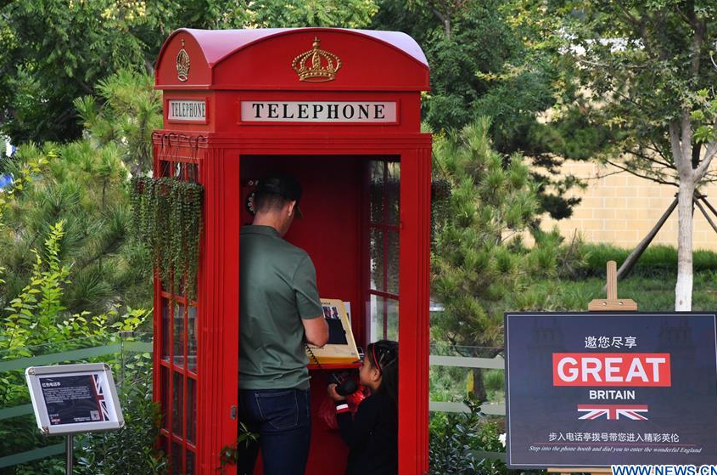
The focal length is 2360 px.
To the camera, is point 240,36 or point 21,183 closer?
point 240,36

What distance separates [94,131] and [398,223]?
35.1ft

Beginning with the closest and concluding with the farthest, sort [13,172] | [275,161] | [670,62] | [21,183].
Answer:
[275,161] < [21,183] < [13,172] < [670,62]

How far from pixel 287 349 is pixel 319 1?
27603 millimetres

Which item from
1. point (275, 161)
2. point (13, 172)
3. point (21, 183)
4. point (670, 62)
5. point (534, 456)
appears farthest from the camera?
point (670, 62)

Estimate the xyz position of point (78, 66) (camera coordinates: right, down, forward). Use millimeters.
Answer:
(-4234, -2579, 35730)

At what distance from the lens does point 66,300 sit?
62.8 ft

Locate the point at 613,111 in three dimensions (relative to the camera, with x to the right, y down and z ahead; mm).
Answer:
(4165, -2055, 38651)

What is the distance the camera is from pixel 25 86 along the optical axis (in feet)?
138

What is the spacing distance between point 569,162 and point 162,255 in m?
41.1

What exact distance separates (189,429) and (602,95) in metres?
27.6

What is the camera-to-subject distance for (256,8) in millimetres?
37758

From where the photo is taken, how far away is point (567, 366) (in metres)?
11.2

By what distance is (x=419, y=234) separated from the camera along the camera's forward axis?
37.1ft

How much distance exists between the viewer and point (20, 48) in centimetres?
3733

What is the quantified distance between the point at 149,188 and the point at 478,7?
3053cm

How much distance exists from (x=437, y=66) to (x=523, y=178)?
17302mm

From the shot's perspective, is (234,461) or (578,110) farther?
(578,110)

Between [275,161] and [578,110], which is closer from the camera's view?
[275,161]

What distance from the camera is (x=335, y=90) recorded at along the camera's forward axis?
11.1 m

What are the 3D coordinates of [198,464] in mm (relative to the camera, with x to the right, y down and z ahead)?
(-767, 1089, 11360)

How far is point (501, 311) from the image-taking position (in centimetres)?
2376

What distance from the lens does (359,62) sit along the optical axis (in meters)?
11.2
